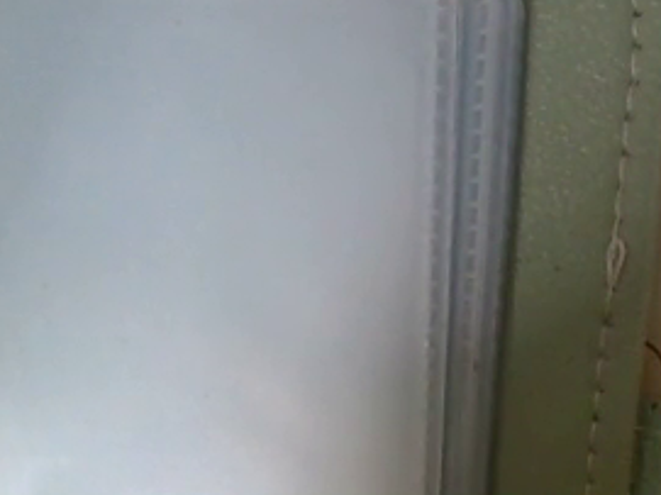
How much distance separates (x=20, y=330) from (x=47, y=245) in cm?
1.0

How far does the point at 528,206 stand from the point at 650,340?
1.7 centimetres

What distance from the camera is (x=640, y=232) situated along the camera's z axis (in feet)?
0.26

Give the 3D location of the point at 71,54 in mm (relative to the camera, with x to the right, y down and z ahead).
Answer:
(-24, -18, 96)

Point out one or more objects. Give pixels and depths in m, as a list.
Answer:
- sleeves (179, 330): 0.097 m

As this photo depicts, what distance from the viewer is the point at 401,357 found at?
0.286 feet

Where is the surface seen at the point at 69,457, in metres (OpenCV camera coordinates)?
(-0.027, 0.022, 0.107)

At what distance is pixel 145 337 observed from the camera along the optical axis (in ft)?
0.33

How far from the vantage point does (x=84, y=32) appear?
0.10 meters

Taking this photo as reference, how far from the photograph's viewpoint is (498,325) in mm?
85

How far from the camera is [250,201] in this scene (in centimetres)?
9.1

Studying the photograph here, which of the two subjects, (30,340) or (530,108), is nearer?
(530,108)

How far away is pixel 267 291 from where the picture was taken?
0.09m

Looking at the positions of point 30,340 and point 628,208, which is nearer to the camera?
point 628,208

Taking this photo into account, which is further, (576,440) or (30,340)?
(30,340)

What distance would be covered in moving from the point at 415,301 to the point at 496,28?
0.082 ft

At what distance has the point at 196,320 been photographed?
0.316 ft
